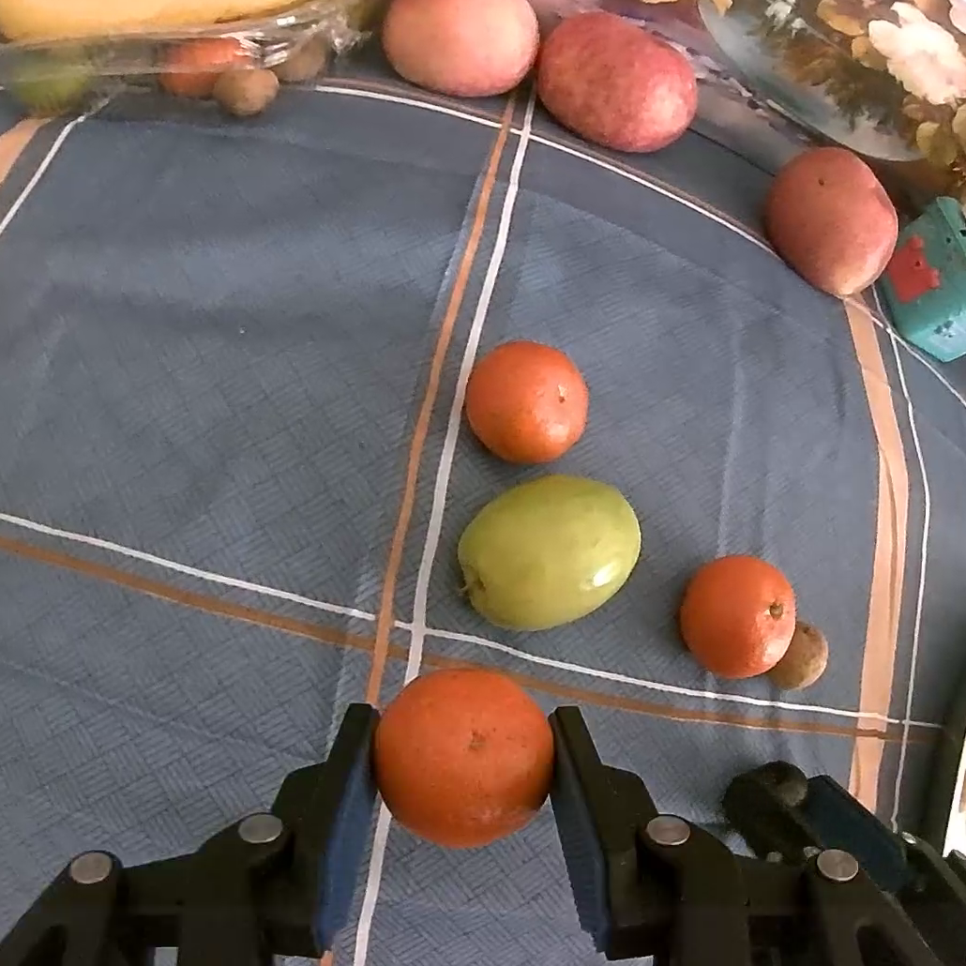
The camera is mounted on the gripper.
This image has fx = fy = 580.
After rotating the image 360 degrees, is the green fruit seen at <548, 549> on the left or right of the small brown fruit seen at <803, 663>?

Left

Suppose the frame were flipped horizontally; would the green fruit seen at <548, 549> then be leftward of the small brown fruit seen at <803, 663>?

No

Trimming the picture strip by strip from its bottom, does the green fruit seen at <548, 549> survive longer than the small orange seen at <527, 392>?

No

